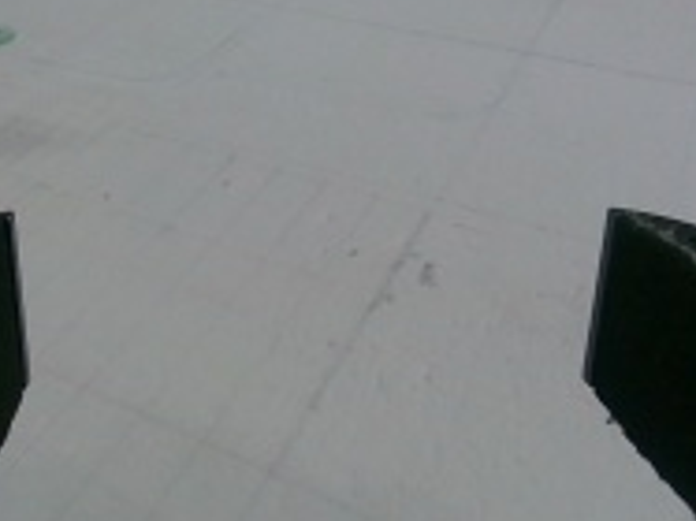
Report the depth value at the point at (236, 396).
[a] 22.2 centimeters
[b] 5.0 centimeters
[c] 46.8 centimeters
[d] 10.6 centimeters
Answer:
a
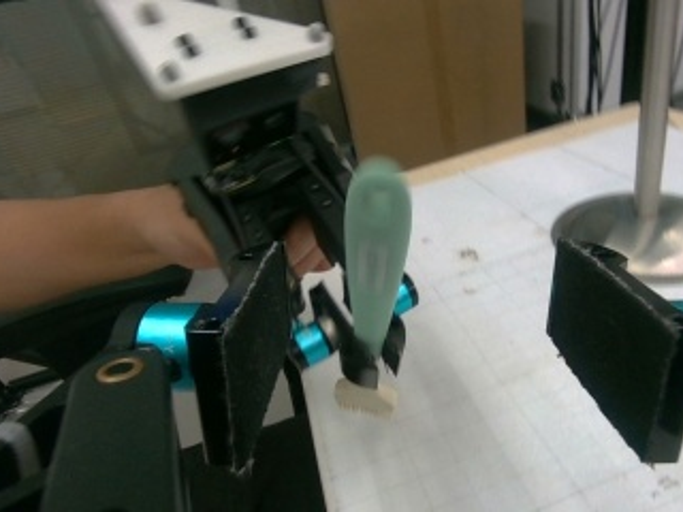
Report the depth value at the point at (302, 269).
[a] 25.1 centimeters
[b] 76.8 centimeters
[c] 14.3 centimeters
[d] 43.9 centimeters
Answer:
a
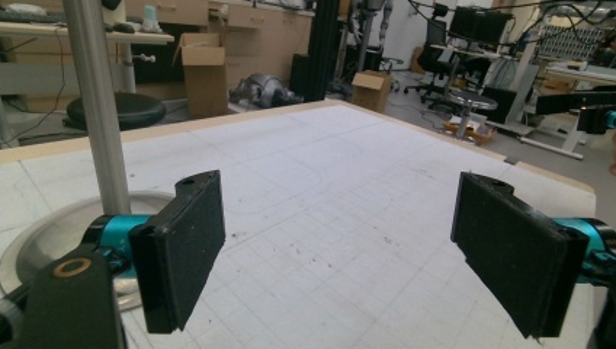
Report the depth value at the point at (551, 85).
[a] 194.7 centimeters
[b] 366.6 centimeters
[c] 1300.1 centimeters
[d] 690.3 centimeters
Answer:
b
